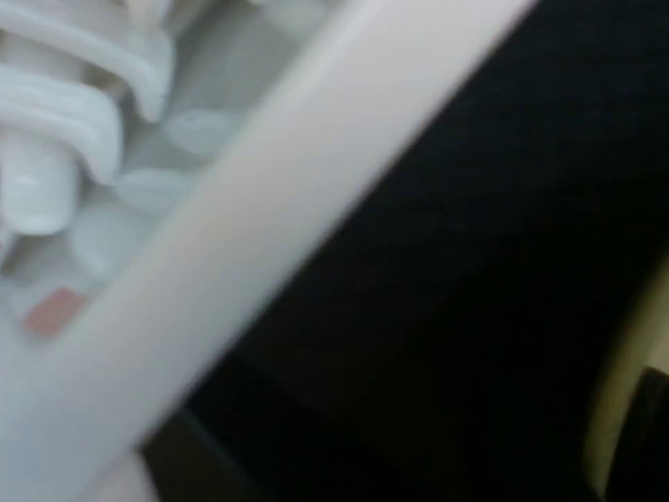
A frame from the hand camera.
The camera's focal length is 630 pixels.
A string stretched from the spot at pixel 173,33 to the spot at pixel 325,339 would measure 3 inches.
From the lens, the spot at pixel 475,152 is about 6 inches away.
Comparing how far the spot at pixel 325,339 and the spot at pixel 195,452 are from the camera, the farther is the spot at pixel 325,339.
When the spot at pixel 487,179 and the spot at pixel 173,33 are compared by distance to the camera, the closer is the spot at pixel 173,33.
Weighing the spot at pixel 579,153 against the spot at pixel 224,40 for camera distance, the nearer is the spot at pixel 224,40.
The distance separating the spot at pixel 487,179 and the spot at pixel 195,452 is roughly 4 inches.
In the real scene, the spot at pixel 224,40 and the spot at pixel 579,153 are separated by 4 inches, point to point.
